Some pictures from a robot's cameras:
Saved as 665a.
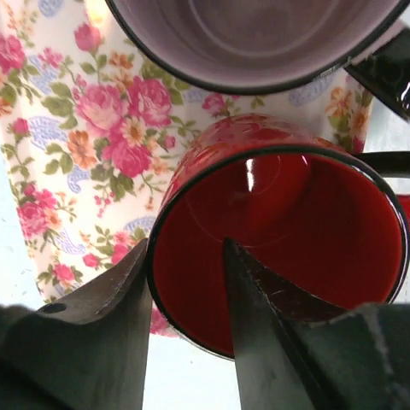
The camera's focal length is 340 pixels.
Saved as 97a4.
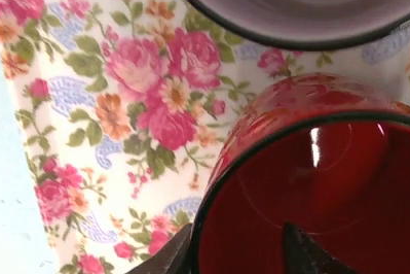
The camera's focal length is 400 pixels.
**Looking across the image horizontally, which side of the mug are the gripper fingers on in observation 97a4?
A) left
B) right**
A

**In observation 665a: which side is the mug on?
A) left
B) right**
B

